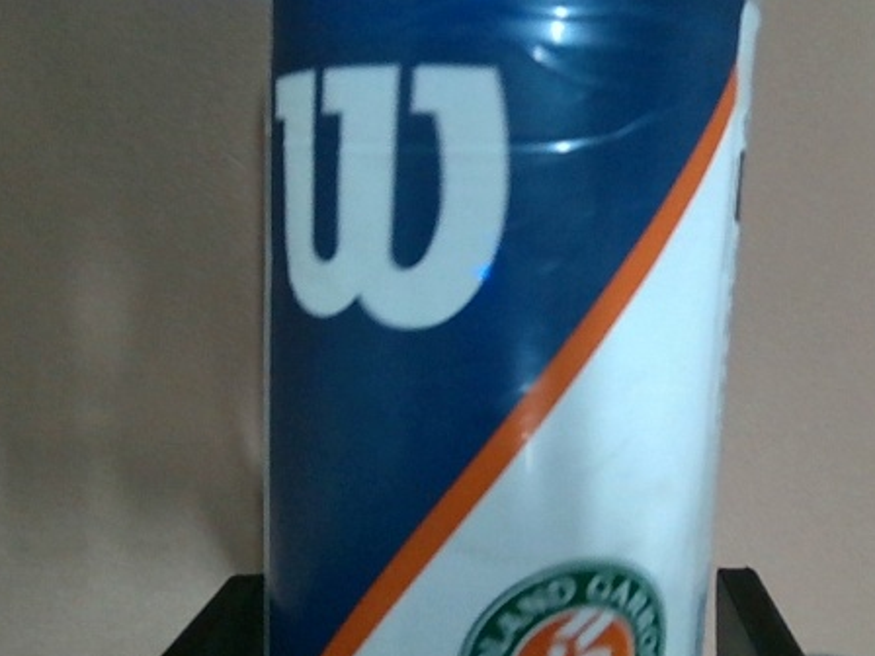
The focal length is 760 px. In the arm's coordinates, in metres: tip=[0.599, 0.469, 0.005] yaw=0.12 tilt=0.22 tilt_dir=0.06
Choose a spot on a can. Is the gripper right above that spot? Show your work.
Can: pixel (512, 51)
Where the gripper would land: (488, 568)
Gap right in the picture ≈ -0.006 m (as if seen from straight overhead; perspective puts the point's pixel right of the landing spot)
Gap up in the picture ≈ 0.099 m
Picture right, in the arm's axes = (cos(yaw), sin(yaw)) = (cos(0.12), sin(0.12)) = (0.993, 0.120)
Picture up, in the arm's axes = (-sin(yaw), cos(yaw)) = (-0.120, 0.993)
Move = gap right × picture right + gap up × picture up = -0.006 × (0.993, 0.120) + 0.099 × (-0.120, 0.993) = (-0.018, 0.098) m
Goal = tip + move = (0.599, 0.469) + (-0.018, 0.098) = (0.581, 0.567) m
Length of the move = √((-0.018)² + 0.098²) = 0.100 m
Lined up (within 0.02 m)? 0.100 ≥ 0.02, so no
